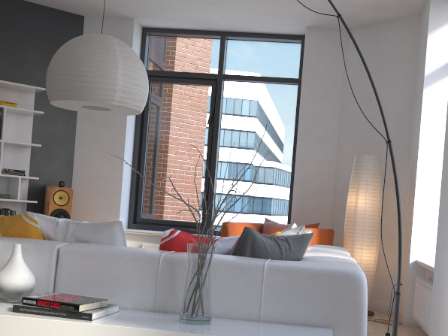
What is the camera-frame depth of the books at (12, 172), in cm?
701.7
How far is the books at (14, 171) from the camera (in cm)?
703.0
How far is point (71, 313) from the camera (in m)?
2.432
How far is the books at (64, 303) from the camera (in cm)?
242.1
